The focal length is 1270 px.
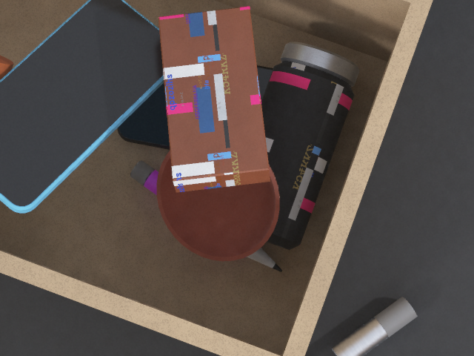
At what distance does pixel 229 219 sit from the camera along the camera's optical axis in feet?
2.917

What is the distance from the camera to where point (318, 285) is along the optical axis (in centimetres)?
77.7

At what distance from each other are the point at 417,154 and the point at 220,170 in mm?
221

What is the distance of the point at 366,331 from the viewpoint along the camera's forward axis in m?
0.924

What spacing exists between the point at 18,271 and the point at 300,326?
177mm

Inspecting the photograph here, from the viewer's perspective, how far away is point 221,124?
80.4cm

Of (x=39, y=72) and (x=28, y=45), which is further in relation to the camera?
(x=28, y=45)

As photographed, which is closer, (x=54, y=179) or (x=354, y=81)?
(x=54, y=179)

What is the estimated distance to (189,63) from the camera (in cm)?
82.1

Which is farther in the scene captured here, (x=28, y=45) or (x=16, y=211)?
(x=28, y=45)

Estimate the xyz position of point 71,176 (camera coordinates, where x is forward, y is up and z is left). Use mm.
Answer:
(960, 1, 125)

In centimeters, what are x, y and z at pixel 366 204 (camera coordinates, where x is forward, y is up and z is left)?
(95.3, -2.0, -9.7)

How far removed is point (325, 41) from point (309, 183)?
130 mm

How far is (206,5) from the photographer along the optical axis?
974 millimetres

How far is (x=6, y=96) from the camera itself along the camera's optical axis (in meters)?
0.823

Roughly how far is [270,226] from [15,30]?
10.63 inches

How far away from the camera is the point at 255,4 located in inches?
37.09
